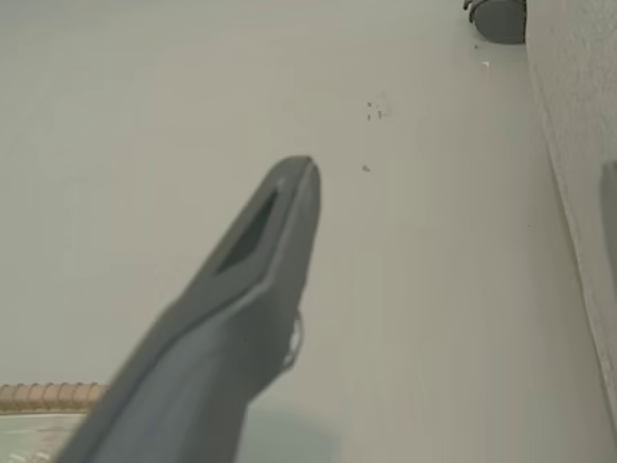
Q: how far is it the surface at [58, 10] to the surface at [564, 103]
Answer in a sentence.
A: The distance from the surface at [58, 10] to the surface at [564, 103] is 57.4 cm.
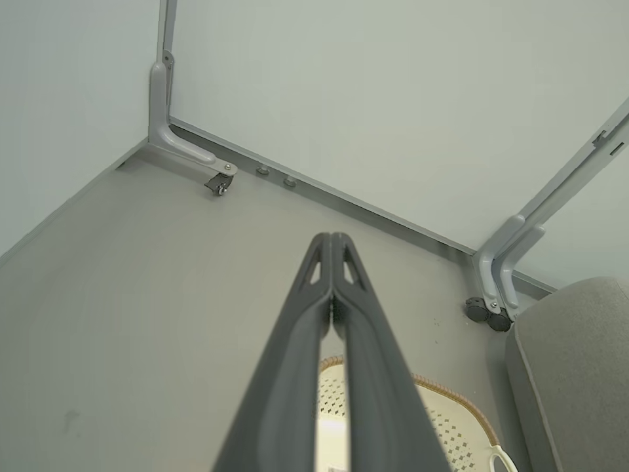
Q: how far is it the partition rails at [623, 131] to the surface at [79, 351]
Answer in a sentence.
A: The distance from the partition rails at [623, 131] to the surface at [79, 351] is 111.9 cm.
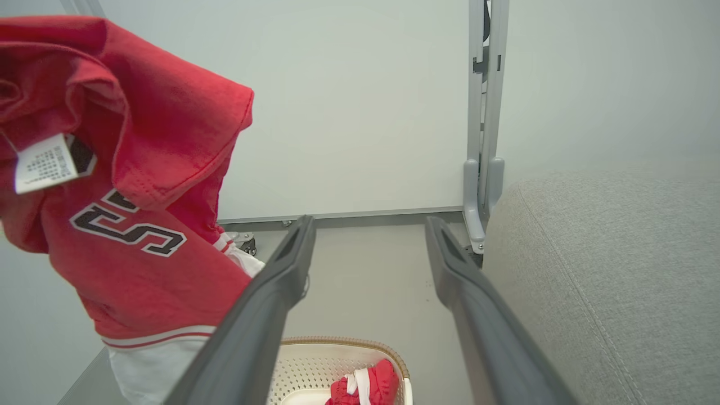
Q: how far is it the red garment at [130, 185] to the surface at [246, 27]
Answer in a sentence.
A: The distance from the red garment at [130, 185] to the surface at [246, 27] is 70.7 cm.
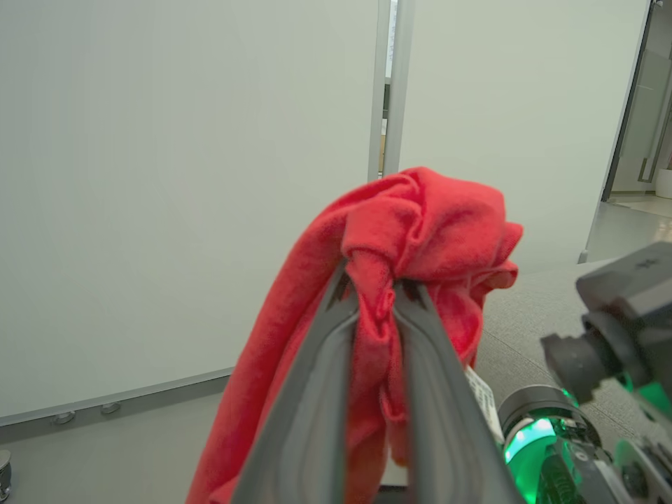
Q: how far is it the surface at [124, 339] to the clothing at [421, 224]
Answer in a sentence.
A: The distance from the surface at [124, 339] to the clothing at [421, 224] is 78.6 cm.
